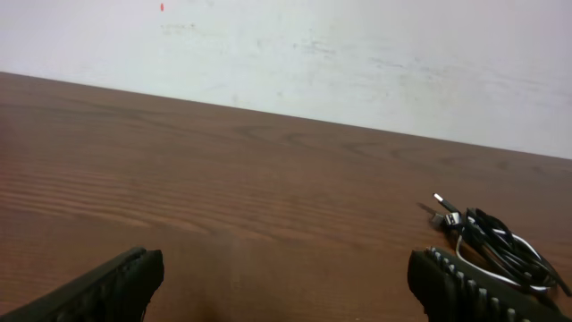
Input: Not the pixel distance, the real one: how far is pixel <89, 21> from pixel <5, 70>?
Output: around 203mm
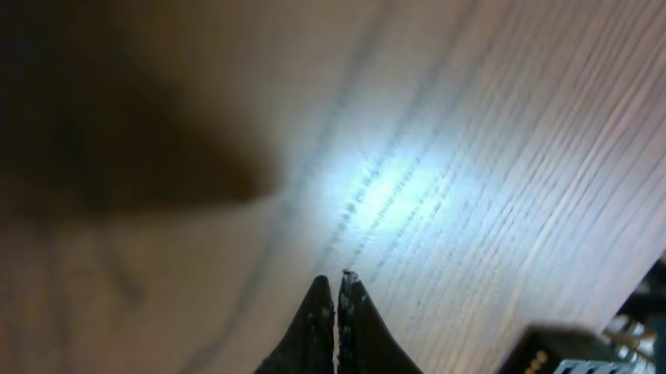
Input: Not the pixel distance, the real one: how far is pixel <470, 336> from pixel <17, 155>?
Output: around 209mm
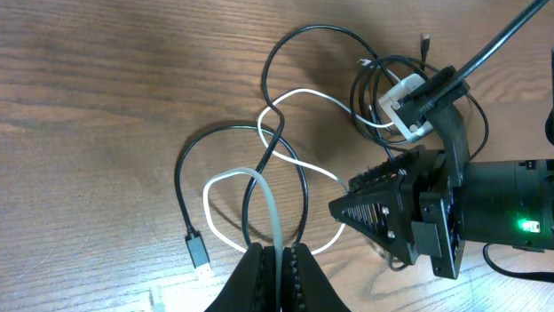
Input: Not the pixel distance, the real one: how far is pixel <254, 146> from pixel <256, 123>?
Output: around 26mm
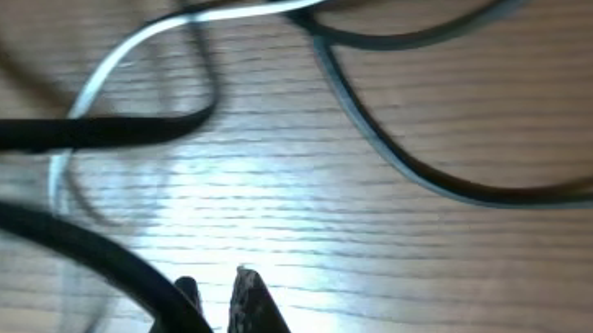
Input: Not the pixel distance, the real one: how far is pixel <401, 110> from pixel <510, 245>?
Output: around 61mm
